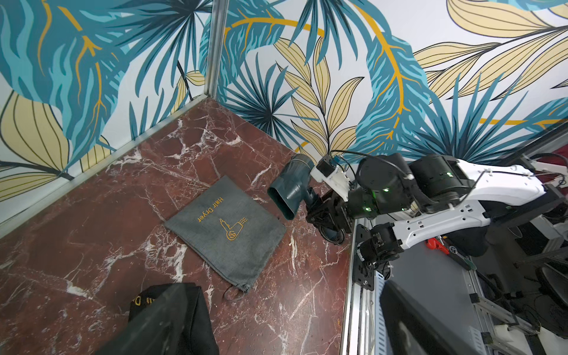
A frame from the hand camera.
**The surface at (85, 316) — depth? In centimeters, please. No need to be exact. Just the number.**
35

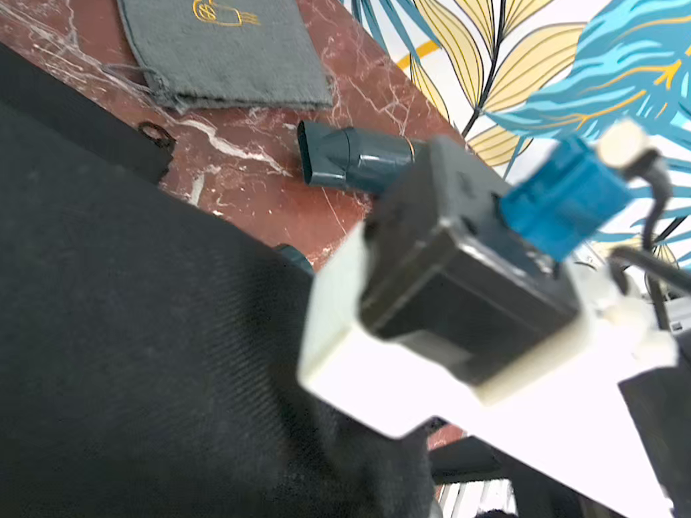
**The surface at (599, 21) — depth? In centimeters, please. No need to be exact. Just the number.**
54

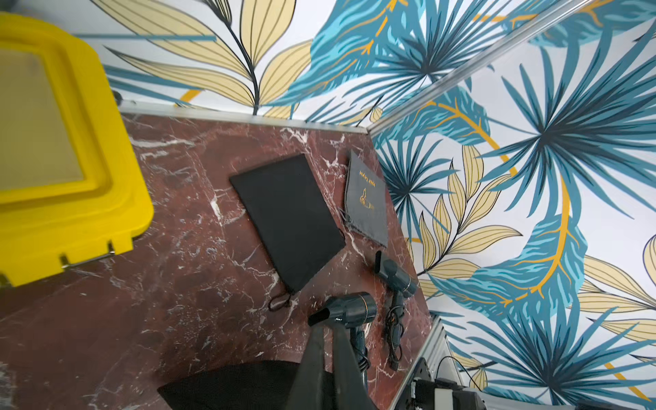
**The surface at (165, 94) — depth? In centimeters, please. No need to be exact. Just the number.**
39

